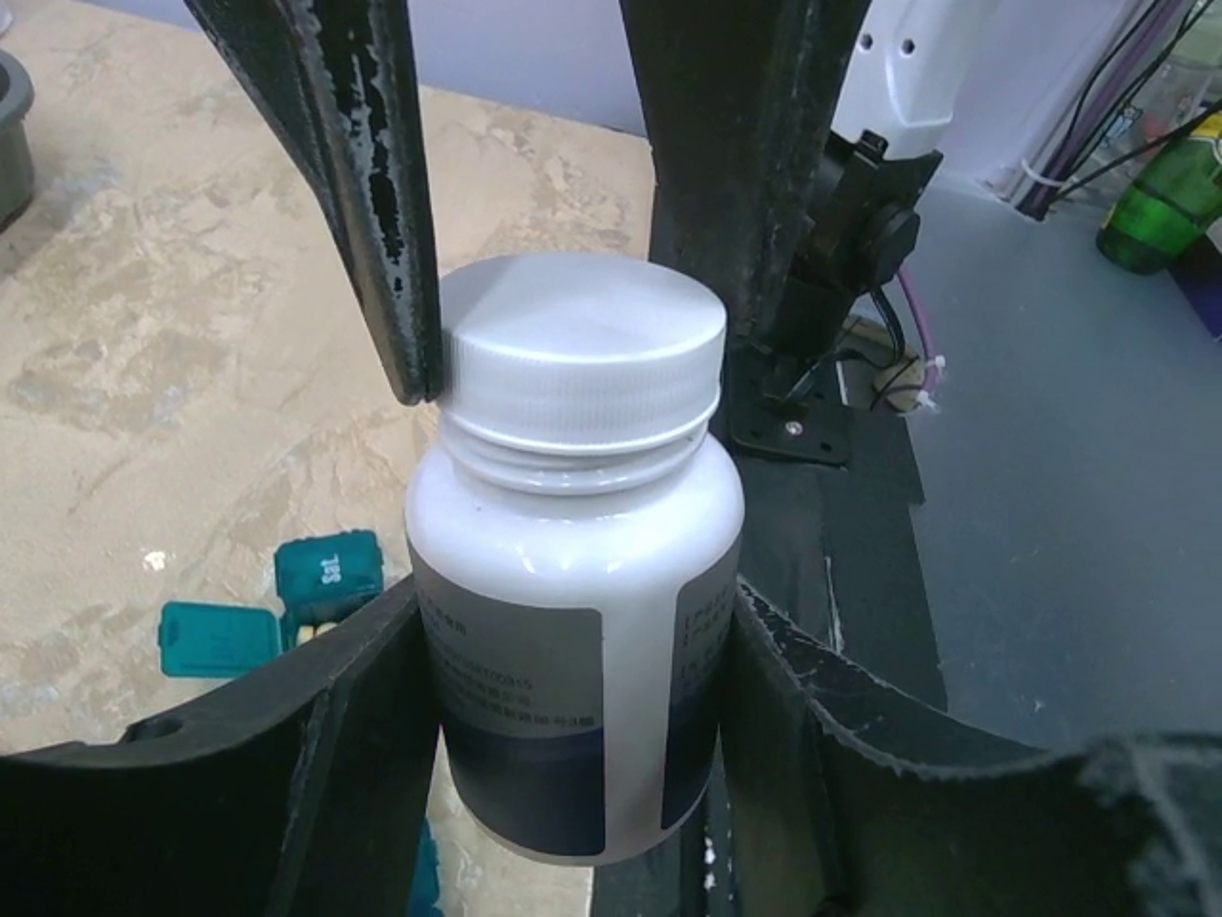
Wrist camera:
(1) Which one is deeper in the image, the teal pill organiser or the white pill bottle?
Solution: the teal pill organiser
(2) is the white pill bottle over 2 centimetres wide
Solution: yes
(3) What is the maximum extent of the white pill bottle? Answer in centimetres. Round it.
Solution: roughly 10 centimetres
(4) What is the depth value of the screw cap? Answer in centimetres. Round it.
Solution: roughly 8 centimetres
